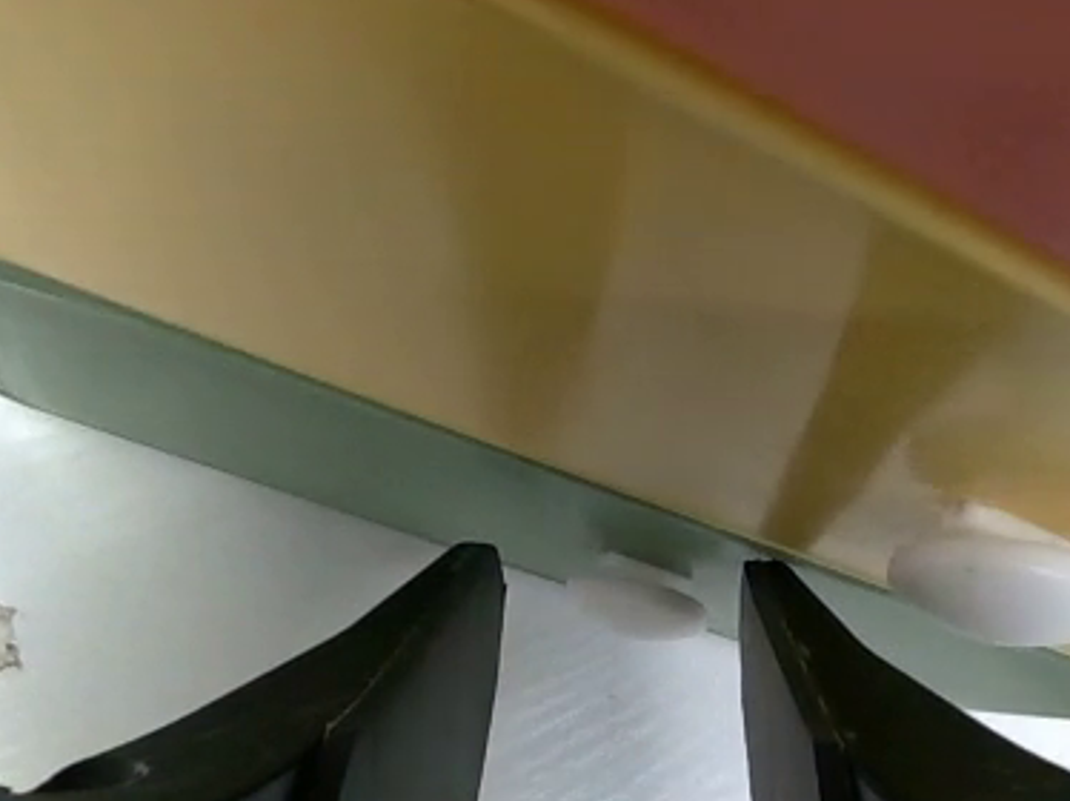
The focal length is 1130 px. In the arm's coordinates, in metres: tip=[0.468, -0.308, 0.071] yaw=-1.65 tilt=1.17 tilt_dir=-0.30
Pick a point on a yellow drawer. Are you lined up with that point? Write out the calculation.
Yellow drawer: pixel (210, 87)
Where the gripper would land if it went straight down: (612, 579)
Offset right in the image ≈ -0.060 m
Offset up in the image ≈ 0.018 m
Image right, in the arm's axes = (cos(yaw), sin(yaw)) = (cos(-1.65), sin(-1.65)) = (-0.079, -0.997)
Image up, in the arm's axes = (-sin(yaw), cos(yaw)) = (0.997, -0.079)
Move = offset right · image right + offset up · image up = -0.060 · (-0.079, -0.997) + 0.018 · (0.997, -0.079) = (0.023, 0.058) m
Target = tip + move = (0.468, -0.308) + (0.023, 0.058) = (0.491, -0.250) m
Distance to move = √(0.023² + 0.058²) = 0.062 m
Lined up (within 0.02 m)? 0.062 ≥ 0.02, so no
